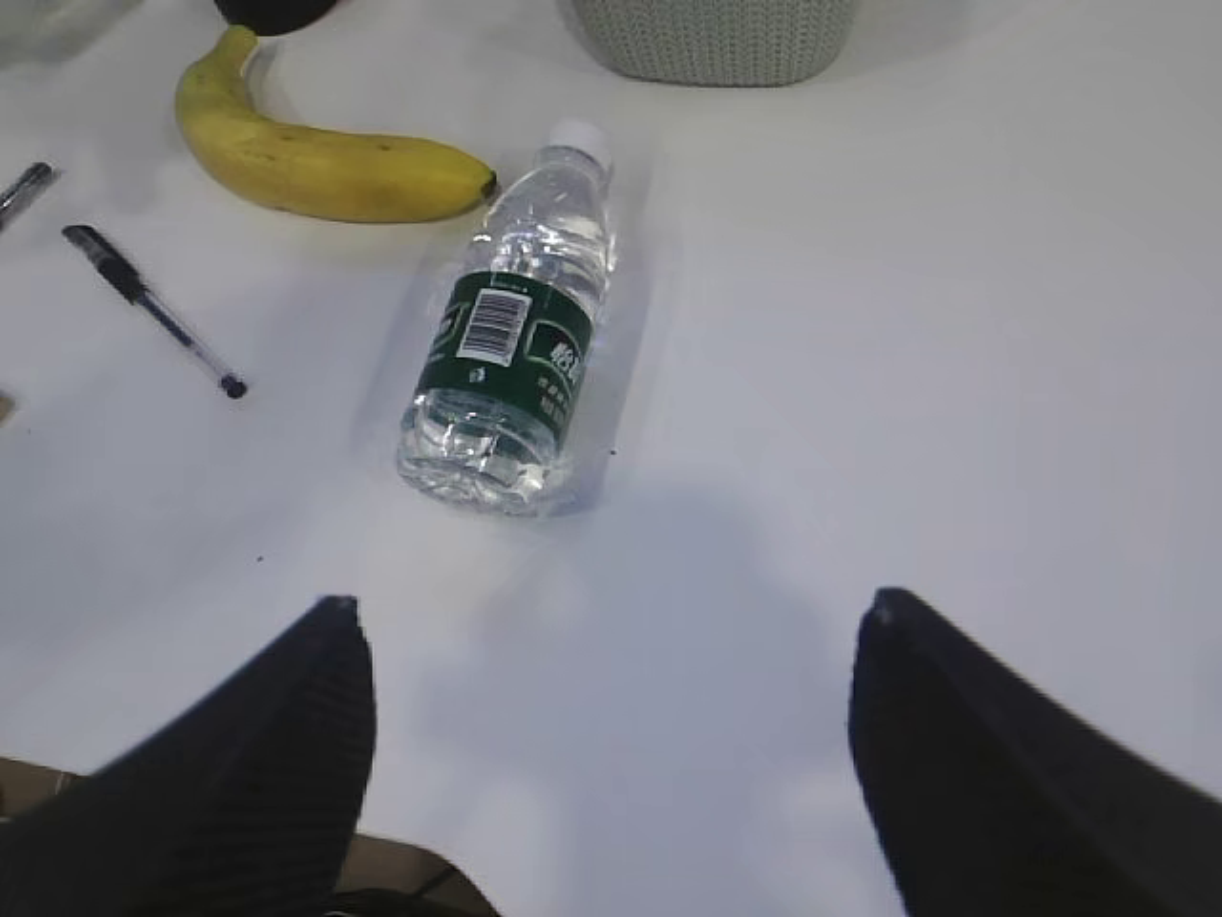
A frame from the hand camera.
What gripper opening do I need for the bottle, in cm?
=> 5.8 centimetres.
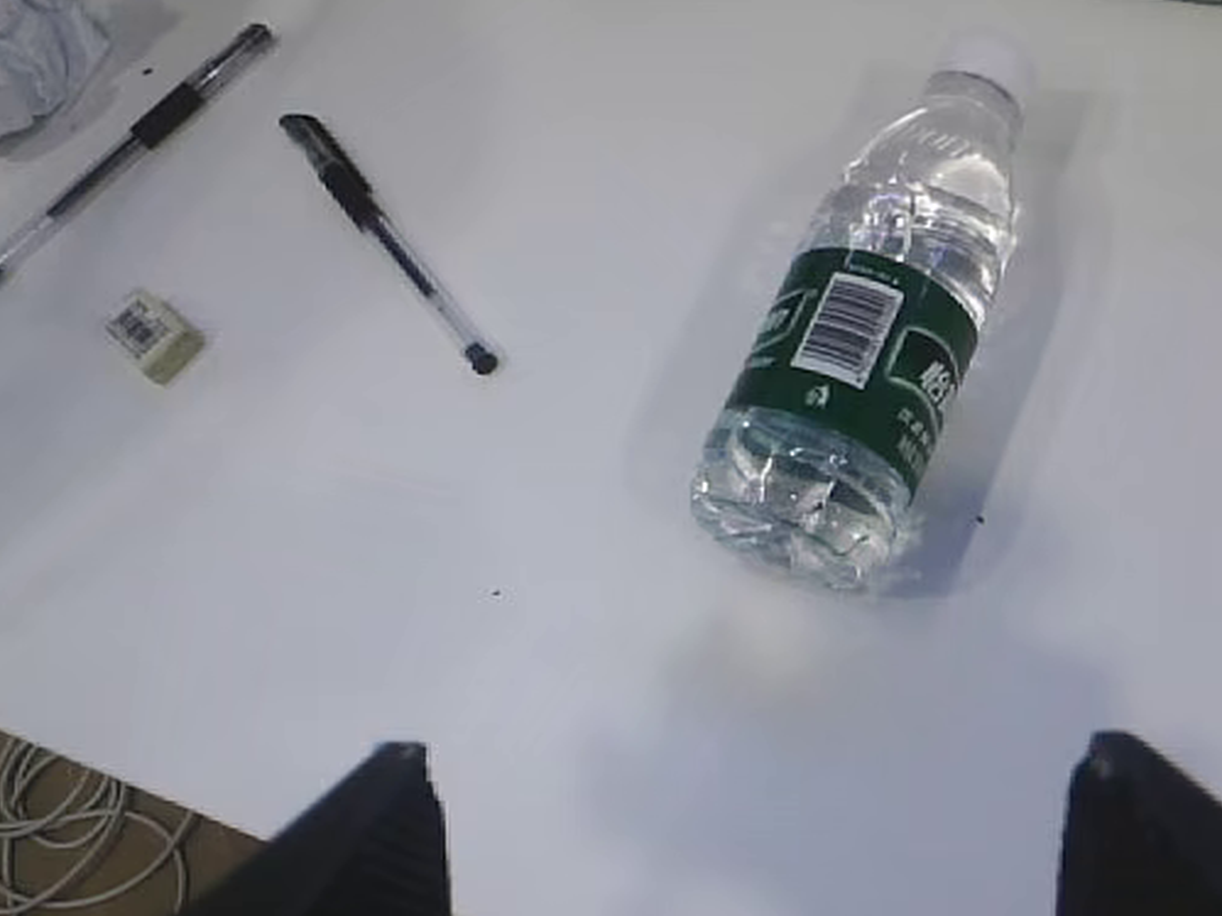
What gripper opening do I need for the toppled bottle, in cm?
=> 5.7 centimetres.
